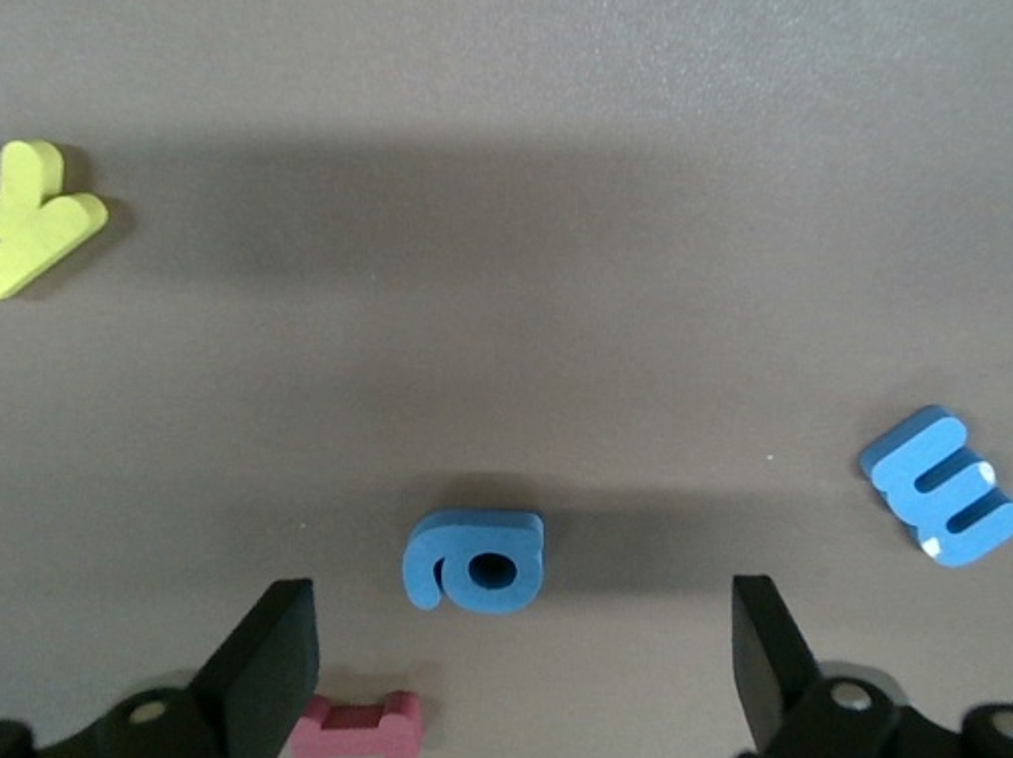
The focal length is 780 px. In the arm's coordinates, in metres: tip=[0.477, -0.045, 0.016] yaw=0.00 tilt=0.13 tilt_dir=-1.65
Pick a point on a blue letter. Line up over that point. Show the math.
Blue letter: pixel (474, 558)
Spot straight below the gripper: (527, 557)
Gap right in the image ~ -0.013 m
Gap up in the image ~ -0.003 m
Image right, in the arm's axes = (cos(yaw), sin(yaw)) = (cos(0.00), sin(0.00)) = (1.000, 0.000)
Image up, in the arm's axes = (-sin(yaw), cos(yaw)) = (0.000, 1.000)
Move = gap right * image right + gap up * image up = -0.013 * (1.000, 0.000) + (-0.003) * (0.000, 1.000) = (-0.013, -0.003) m
Target = tip + move = (0.477, -0.045) + (-0.013, -0.003) = (0.464, -0.048) m
Length of the move = sqrt((-0.013)**2 + (-0.003)**2) = 0.013 m
Already lined up (within 0.02 m)? 0.013 < 0.02, so yes
